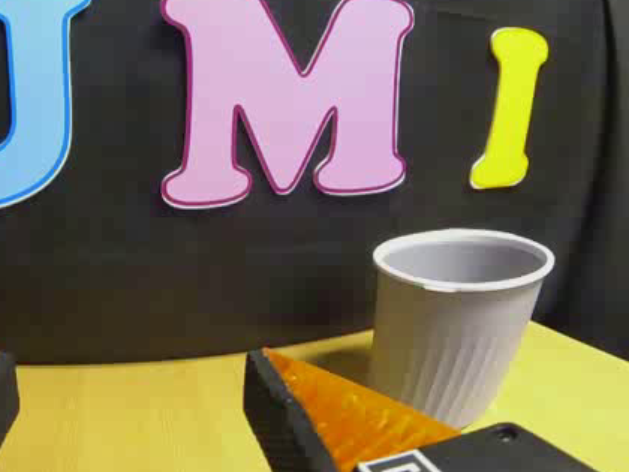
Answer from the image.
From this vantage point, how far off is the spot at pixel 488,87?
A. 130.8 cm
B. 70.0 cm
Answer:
B
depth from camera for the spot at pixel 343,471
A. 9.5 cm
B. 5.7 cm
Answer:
A
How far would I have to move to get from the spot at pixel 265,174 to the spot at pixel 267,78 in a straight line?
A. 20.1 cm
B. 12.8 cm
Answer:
B
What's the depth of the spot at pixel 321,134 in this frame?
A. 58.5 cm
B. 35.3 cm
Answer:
A
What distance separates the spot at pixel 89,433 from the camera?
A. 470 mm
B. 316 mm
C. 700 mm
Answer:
A
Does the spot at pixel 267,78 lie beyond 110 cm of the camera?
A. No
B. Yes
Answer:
A
